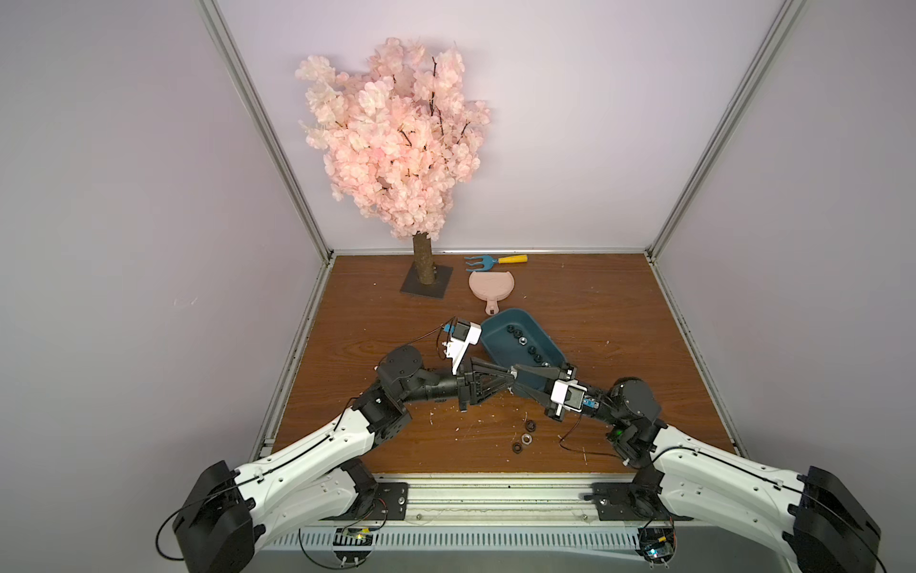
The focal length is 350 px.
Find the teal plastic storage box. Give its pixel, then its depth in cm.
(510, 334), 101.5 cm
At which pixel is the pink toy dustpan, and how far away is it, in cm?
(491, 287), 113.3 cm
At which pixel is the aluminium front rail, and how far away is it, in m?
(437, 501), 0.767 m
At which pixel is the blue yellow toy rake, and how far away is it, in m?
(486, 263), 1.184 m
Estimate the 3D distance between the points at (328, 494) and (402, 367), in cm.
26.7
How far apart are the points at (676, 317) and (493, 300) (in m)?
0.588
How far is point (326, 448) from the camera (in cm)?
49.9
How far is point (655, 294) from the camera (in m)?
1.129
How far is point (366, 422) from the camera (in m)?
0.548
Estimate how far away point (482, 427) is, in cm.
85.7
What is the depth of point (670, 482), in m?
0.627
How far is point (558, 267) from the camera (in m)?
1.192
